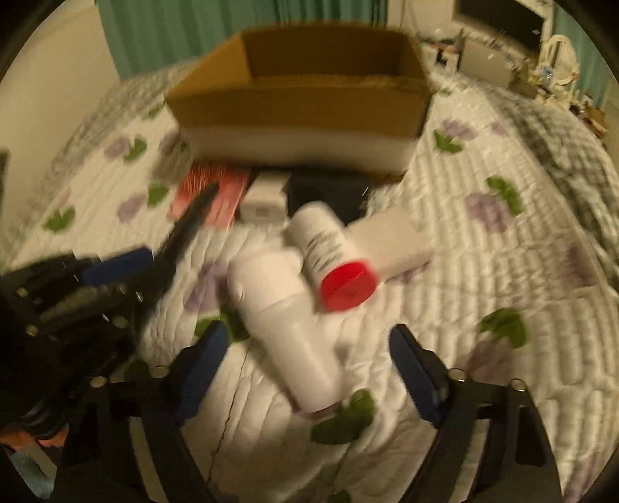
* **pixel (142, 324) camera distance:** 6 inches
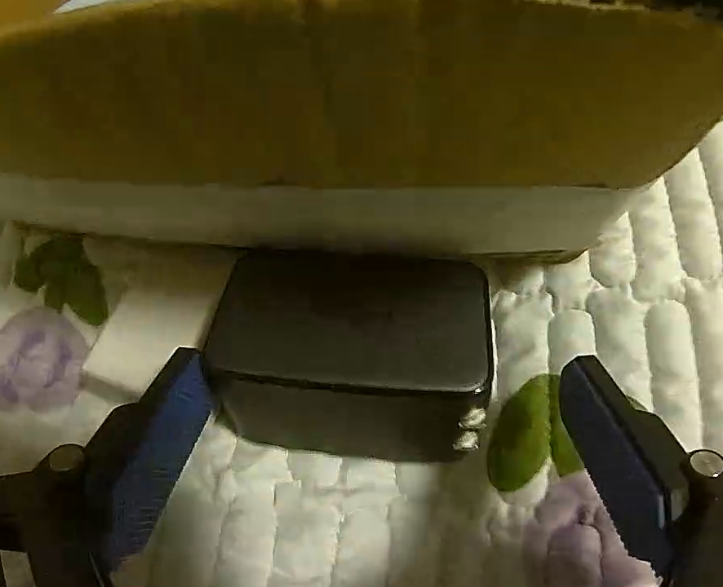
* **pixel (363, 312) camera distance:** 5 inches
